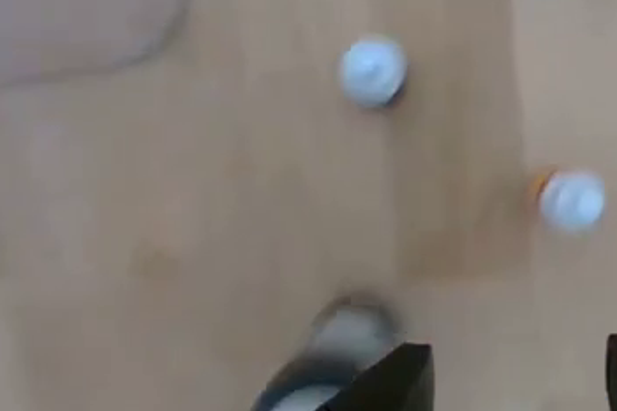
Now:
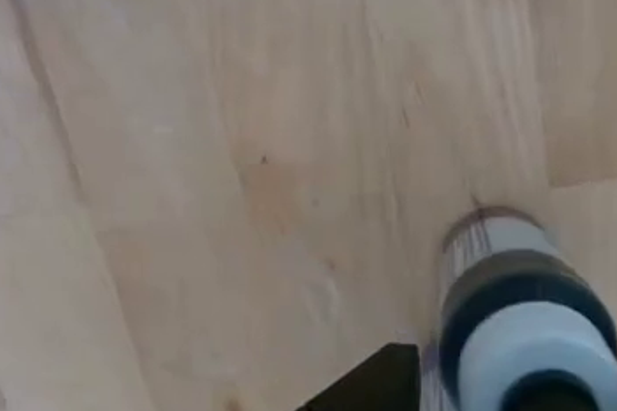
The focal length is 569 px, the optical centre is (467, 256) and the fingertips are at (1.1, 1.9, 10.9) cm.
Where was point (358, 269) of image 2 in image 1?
[240, 346]
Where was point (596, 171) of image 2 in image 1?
[441, 272]
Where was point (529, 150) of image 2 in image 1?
[384, 252]
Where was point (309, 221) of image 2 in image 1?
[198, 303]
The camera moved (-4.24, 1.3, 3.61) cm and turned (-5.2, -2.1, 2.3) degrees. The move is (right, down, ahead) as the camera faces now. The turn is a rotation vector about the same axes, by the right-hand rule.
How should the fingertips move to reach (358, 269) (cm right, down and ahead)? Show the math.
Same point in image 1: (240, 346)
Lens distortion: small
Corrected for the turn = (240, 346) rotated by (5.2, 2.1, -2.3) degrees = (269, 301)
Disparity in x = 269 − 358 = -89 px
Pixels from centre = 269 − 467 = -198 px
Depth = (focal length × move right − pixels from centre × move ahead) ÷ disparity = (569 × (-4.24) − (-198) × 3.61) ÷ (-89) = (-2412.56 − (-714.78)) ÷ (-89) = -1697.78 ÷ (-89) = 19.1 cm
Right of the camera = (x − centre x) × depth ÷ focal length = (358 − 467) × 19.1 ÷ 569 = -3.7 cm
Down from the camera = (y − centre y) × depth ÷ focal length = (269 − 256) × 19.1 ÷ 569 = 0.4 cm
Offset = (right, down, depth) − fingertips = (-3.7, 0.4, 19.1) − (1.1, 1.9, 10.9) = (-4.8, -1.5, 8.2) cm
Between the fingers? no
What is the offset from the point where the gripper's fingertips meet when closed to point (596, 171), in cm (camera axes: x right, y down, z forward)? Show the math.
Same point in image 1: (441, 272)
Lens distortion: small
Corrected for the turn = (441, 272) rotated by (5.2, 2.1, -2.3) degrees = (461, 221)
Disparity in x = 461 − 596 = -135 px
Pixels from centre = 461 − 467 = -6 px
Depth = (focal length × move right − pixels from centre × move ahead) ÷ disparity = (569 × (-4.24) − (-6) × 3.61) ÷ (-135) = (-2412.56 − (-21.66)) ÷ (-135) = -2390.9 ÷ (-135) = 17.7 cm
Right of the camera = (x − centre x) × depth ÷ focal length = (596 − 467) × 17.7 ÷ 569 = 4.0 cm
Down from the camera = (y − centre y) × depth ÷ focal length = (171 − 256) × 17.7 ÷ 569 = -2.6 cm
Offset = (right, down, depth) − fingertips = (4.0, -2.6, 17.7) − (1.1, 1.9, 10.9) = (2.9, -4.5, 6.8) cm
Between the fingers? no
